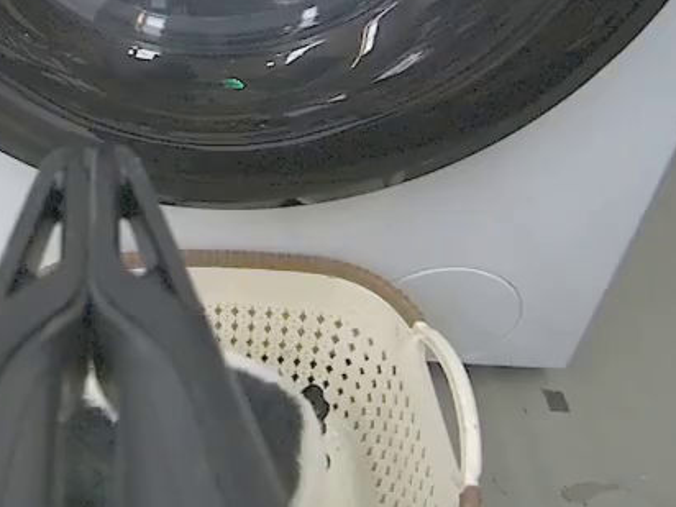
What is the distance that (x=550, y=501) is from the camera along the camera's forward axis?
69.1 cm

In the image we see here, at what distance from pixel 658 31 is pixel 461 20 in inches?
5.13

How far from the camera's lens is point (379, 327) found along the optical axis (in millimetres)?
614

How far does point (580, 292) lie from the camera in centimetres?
67.1

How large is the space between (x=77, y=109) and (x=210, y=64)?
8.6 cm

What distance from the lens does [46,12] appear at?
45.2 cm

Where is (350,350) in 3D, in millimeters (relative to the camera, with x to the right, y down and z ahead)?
(6, 71, 634)

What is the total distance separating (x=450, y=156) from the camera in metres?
0.493

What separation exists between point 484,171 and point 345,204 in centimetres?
9.3

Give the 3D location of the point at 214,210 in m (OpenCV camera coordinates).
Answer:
(-0.079, -0.026, 0.522)

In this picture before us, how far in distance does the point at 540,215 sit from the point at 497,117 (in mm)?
145

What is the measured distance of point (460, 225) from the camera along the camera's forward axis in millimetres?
609

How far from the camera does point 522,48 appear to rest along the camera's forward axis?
17.92 inches

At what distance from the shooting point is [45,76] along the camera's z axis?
449mm

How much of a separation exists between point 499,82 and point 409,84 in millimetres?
47

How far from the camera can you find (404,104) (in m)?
0.474

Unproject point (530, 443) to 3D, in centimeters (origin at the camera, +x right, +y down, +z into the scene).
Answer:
(14.4, 14.7, 72.3)
